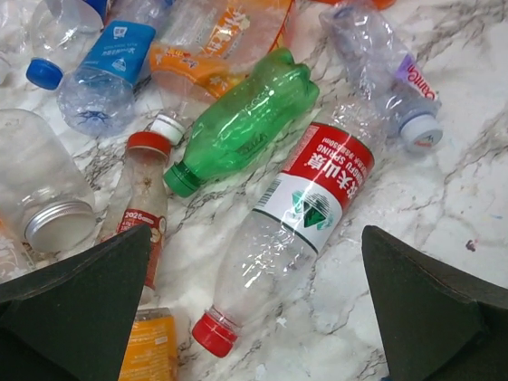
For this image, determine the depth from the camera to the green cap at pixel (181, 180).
approximately 31.3 centimetres

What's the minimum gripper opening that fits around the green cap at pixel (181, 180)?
approximately 3.0 centimetres

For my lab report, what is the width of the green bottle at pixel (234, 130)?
approximately 5.8 centimetres

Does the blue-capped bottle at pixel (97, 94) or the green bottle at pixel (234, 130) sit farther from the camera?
the blue-capped bottle

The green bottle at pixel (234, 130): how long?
approximately 15.9 centimetres

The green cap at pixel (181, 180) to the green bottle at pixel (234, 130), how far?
approximately 6.5 centimetres

